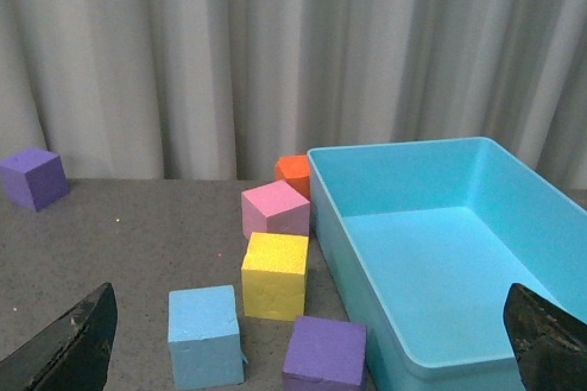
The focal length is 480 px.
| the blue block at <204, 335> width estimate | 5.7cm |
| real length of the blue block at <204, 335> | 8.4cm |
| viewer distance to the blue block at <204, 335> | 37.4cm |
